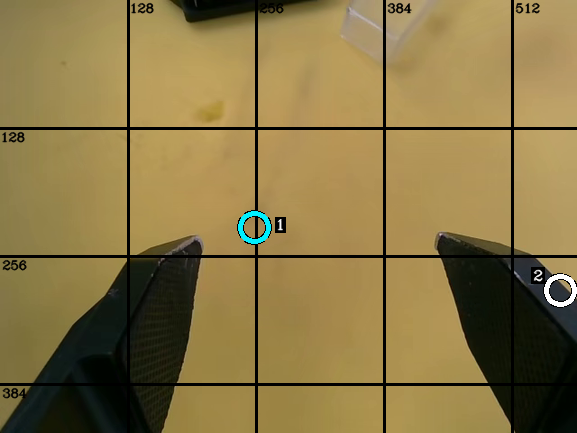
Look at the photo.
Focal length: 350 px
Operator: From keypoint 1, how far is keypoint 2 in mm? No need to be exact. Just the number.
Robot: 132
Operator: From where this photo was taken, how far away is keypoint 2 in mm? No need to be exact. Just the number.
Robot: 65
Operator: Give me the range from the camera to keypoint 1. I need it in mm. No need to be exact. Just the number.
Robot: 179
